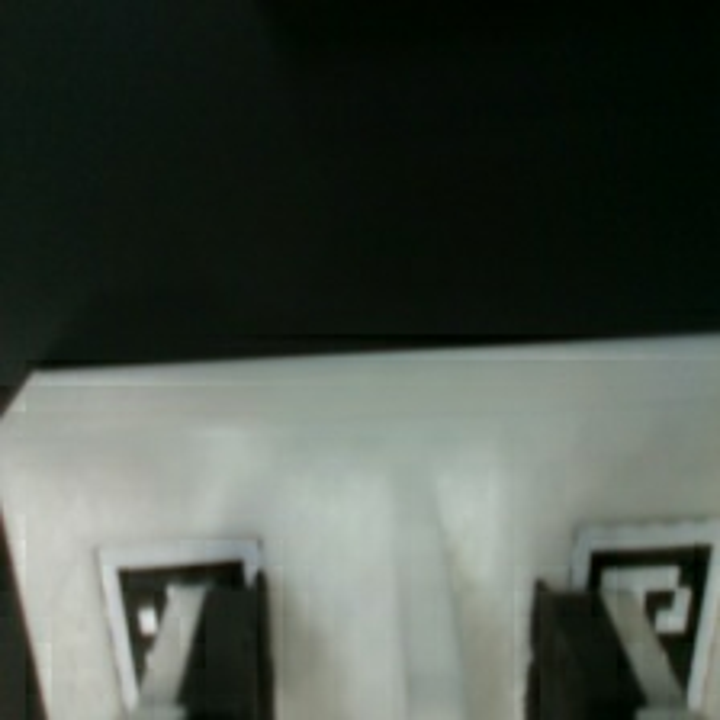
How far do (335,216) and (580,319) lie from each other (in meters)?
0.041

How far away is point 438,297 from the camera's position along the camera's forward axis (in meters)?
0.083

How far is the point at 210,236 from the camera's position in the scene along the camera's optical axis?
82 millimetres

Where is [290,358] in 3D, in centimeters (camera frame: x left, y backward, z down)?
(1.2, -8.1, 0.0)

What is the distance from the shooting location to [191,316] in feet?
0.278

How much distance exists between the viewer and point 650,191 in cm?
8.2

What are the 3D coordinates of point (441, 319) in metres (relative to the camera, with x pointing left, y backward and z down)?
(-0.013, -0.084, -0.003)

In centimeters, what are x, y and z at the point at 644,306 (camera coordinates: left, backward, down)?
(-4.7, -8.5, -0.4)

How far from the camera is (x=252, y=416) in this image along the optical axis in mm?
76

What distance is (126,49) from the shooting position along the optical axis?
2.92 inches

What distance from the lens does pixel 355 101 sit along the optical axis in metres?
0.076

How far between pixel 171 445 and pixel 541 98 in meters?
0.063

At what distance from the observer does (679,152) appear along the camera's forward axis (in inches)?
3.17

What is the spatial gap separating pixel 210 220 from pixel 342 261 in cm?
2.1

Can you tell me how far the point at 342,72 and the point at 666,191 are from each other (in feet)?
0.174

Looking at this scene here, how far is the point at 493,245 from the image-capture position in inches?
3.24

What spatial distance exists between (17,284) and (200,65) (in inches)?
1.44
